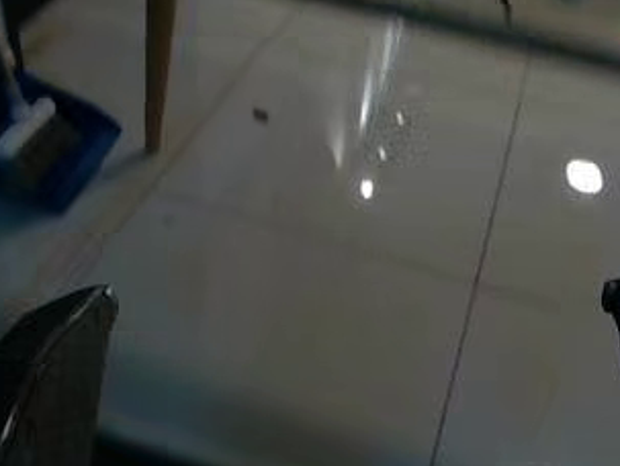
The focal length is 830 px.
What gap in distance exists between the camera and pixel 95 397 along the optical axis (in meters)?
0.101

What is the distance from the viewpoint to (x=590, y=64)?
46.0 cm

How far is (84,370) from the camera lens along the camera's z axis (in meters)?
0.096

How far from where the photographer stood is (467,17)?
469 mm

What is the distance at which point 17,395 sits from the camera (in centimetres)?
7.7

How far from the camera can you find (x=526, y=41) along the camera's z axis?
46.6 centimetres
